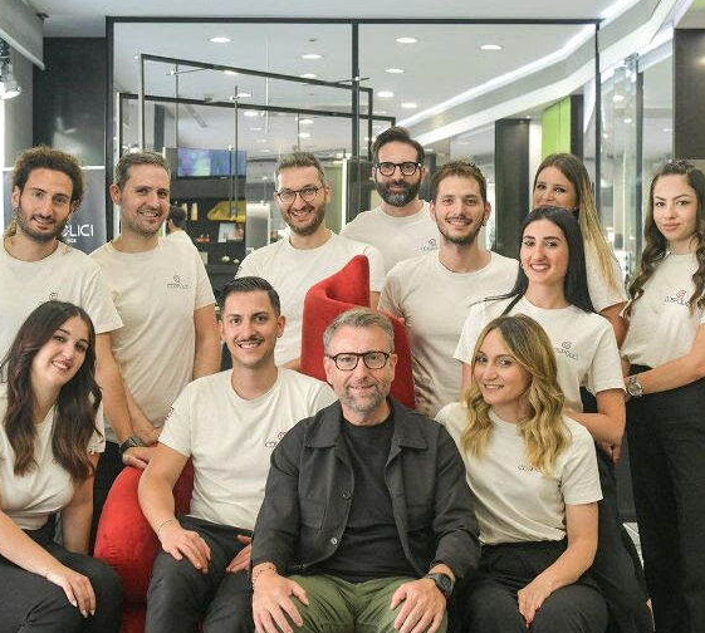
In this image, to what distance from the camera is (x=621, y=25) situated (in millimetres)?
8530

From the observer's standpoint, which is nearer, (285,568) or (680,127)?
(285,568)

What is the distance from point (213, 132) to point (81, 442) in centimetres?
491

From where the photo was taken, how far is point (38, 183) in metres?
3.53

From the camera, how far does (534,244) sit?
3.28m

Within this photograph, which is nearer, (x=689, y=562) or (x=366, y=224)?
(x=689, y=562)

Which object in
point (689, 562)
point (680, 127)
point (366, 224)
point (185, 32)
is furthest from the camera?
point (185, 32)

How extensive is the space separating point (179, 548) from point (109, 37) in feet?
22.6

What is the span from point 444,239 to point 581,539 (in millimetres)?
1132

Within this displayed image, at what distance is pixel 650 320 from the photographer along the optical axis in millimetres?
3606

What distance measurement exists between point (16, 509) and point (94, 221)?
5883 millimetres

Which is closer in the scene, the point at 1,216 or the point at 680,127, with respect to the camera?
the point at 680,127

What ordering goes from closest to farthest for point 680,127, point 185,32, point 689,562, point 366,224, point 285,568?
point 285,568 < point 689,562 < point 366,224 < point 680,127 < point 185,32

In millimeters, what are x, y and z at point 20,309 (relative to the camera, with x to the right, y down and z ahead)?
(-1036, -22, 3446)

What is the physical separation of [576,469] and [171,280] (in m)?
1.56

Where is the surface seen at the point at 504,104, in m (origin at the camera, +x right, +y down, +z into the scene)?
(1.29, -1.80, 9.36)

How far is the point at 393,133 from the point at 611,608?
2.07 m

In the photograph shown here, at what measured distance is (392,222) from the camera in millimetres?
4273

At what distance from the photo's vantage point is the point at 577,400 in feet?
10.8

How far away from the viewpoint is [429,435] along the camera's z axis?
119 inches

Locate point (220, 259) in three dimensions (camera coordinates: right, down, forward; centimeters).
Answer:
(-93, -40, 779)

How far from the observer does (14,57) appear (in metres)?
9.55

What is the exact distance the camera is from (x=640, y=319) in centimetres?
363
